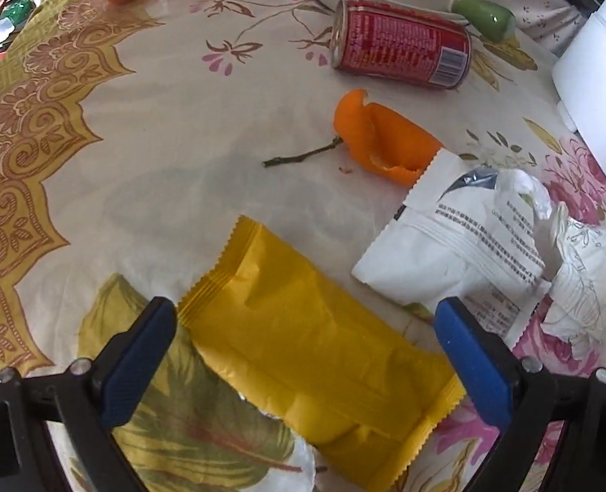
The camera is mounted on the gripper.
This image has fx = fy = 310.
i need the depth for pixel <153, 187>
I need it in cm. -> 13.4 centimetres
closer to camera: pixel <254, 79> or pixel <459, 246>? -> Pixel <459, 246>
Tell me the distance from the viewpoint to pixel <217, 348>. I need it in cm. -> 10.6 centimetres
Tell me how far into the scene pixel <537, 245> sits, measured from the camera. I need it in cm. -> 12.0 centimetres
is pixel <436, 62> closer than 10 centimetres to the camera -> No
